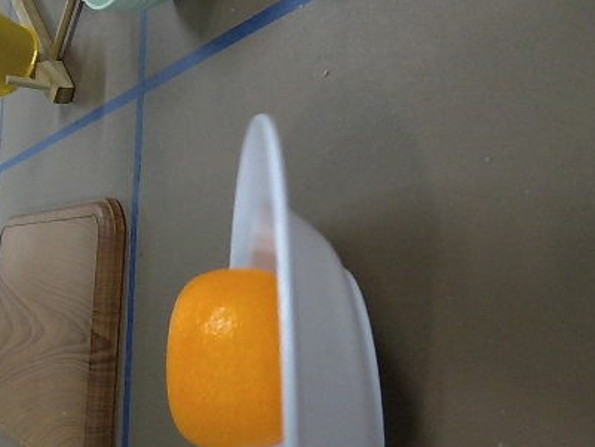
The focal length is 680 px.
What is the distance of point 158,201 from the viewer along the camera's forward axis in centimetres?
45.9

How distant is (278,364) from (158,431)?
0.714 ft

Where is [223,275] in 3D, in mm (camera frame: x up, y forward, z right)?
(-21, 282, -31)

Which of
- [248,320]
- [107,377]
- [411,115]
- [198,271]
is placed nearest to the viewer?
[248,320]

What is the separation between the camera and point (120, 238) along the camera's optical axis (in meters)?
0.493

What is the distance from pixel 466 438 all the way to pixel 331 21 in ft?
0.632

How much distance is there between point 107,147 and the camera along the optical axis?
1.761 ft

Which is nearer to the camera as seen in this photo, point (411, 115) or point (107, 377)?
point (411, 115)

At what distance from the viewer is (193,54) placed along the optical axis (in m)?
0.434

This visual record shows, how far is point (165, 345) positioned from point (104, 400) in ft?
0.278

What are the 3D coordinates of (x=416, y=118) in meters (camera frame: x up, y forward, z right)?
(0.043, 0.281, 0.048)

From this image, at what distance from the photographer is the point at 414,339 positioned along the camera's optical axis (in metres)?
0.271

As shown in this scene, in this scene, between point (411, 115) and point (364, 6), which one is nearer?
point (411, 115)

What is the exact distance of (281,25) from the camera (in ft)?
1.183

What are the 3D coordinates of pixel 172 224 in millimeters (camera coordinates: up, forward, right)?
(-1, 439, -81)

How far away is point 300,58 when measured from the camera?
34.4 cm

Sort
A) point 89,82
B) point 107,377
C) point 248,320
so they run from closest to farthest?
point 248,320
point 107,377
point 89,82

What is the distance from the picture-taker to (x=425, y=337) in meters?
0.267

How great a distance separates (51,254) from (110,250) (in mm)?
116

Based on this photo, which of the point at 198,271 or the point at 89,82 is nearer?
the point at 198,271

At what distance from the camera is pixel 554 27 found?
0.773 feet

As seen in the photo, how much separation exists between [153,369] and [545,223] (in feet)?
0.954

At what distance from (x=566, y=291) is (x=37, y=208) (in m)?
0.559
